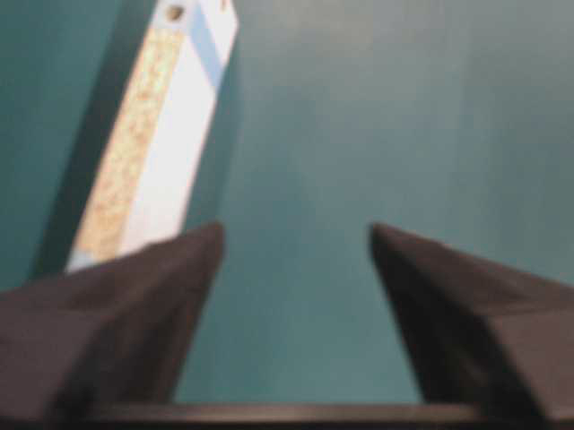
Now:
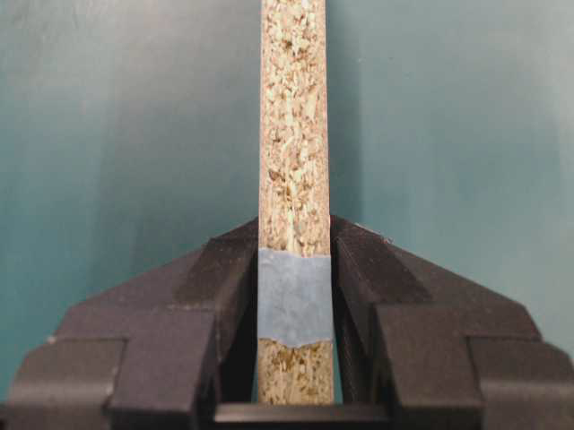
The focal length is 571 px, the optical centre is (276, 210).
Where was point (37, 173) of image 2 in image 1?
[446, 105]
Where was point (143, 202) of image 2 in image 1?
[523, 132]
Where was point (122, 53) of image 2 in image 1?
[507, 28]
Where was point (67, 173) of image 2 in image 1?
[468, 107]
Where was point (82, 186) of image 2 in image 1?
[479, 117]
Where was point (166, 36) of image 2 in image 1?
[539, 18]
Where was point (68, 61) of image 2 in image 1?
[468, 30]
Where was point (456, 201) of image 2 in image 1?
out of view
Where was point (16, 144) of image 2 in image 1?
[431, 84]
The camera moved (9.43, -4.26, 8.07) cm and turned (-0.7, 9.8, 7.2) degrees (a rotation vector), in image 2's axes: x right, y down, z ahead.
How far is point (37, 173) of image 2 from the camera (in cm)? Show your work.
Match in image 1: (446, 105)
Lens distortion: small
With the camera's turn undone = (446, 105) rotated by (0.7, -9.8, -7.2) degrees = (330, 87)
Shift in x = 330 − 37 = 293 px
Pixels from centre = 330 − 276 = 54 px
Depth = (focal length × move right − pixels from centre × move ahead) ÷ shift = (571 × 9.43 − 54 × 8.07) ÷ 293 = (5384.53 − 435.78) ÷ 293 = 4948.75 ÷ 293 = 16.9 cm
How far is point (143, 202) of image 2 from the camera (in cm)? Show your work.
Match in image 1: (523, 132)
Lens distortion: small
With the camera's turn undone = (523, 132) rotated by (0.7, -9.8, -7.2) degrees = (403, 106)
Shift in x = 403 − 143 = 260 px
Pixels from centre = 403 − 276 = 127 px
Depth = (focal length × move right − pixels from centre × move ahead) ÷ shift = (571 × 9.43 − 127 × 8.07) ÷ 260 = (5384.53 − 1024.89) ÷ 260 = 4359.64 ÷ 260 = 16.8 cm
